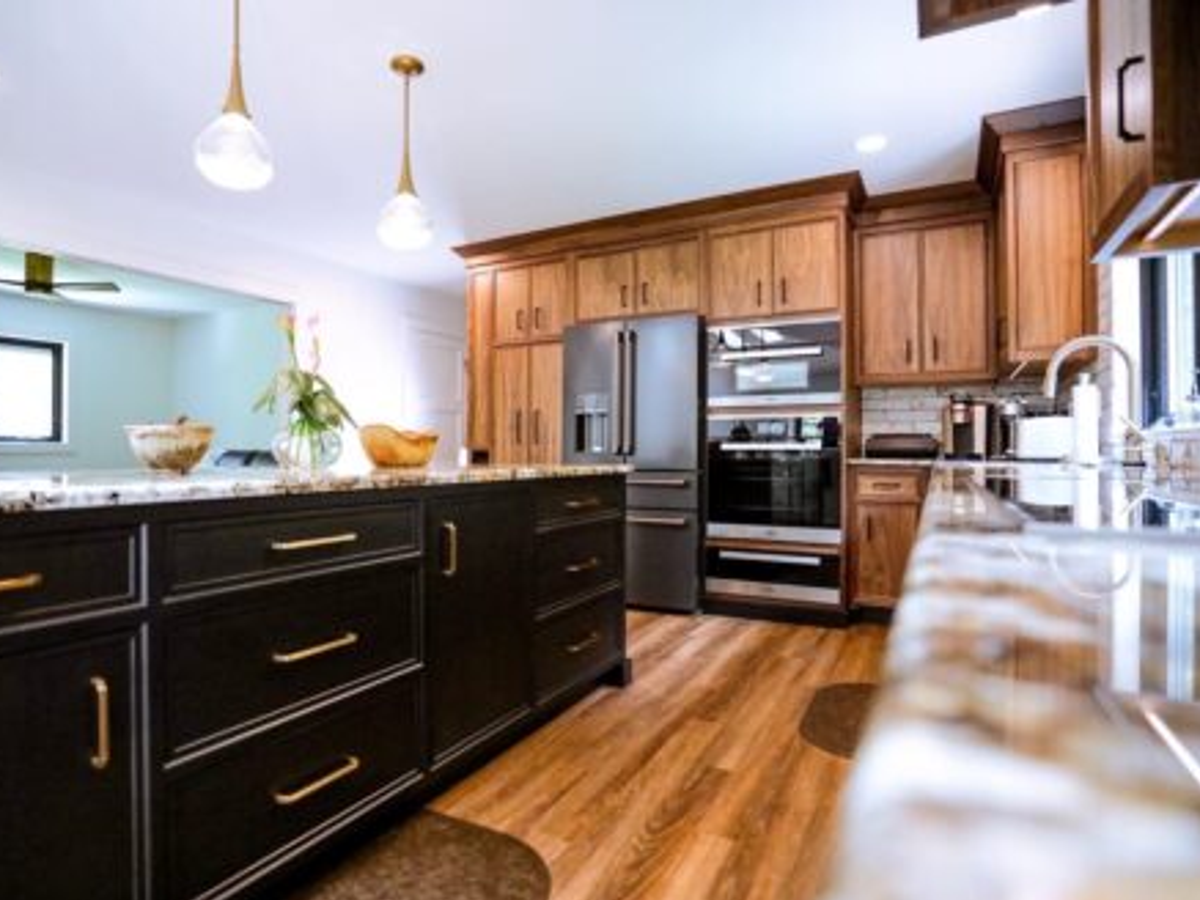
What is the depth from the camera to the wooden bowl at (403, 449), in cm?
193.0
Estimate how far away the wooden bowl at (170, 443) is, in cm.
154.6
